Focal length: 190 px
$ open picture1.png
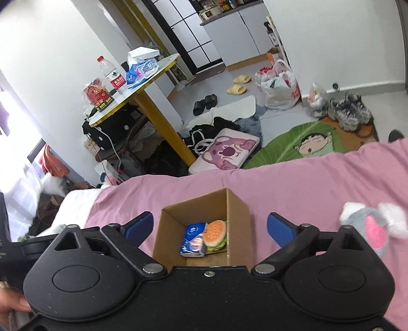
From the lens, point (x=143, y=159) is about 142 centimetres away.
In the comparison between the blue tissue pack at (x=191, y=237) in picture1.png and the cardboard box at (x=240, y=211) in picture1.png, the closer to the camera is the cardboard box.
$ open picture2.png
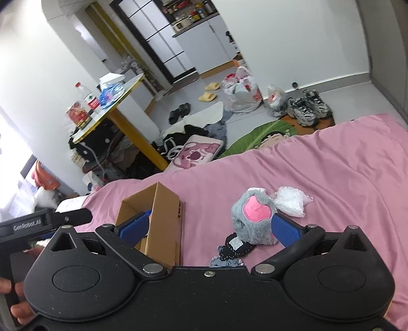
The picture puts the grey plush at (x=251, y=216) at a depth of 28 centimetres.
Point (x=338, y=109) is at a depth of 92 centimetres.
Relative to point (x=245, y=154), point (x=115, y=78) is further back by 26 centimetres.
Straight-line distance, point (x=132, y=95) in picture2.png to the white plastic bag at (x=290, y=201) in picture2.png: 257 centimetres.
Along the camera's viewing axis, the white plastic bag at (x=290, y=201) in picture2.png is 29 centimetres out.
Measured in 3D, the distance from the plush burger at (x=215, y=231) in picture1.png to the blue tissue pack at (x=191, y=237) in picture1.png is 6 centimetres.
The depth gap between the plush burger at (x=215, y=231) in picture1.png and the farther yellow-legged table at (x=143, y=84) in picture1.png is 27 centimetres.
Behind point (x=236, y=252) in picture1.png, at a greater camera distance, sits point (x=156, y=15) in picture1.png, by 179 centimetres.
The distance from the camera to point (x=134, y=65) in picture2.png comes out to 237 centimetres.
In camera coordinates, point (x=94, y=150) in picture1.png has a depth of 128 centimetres.
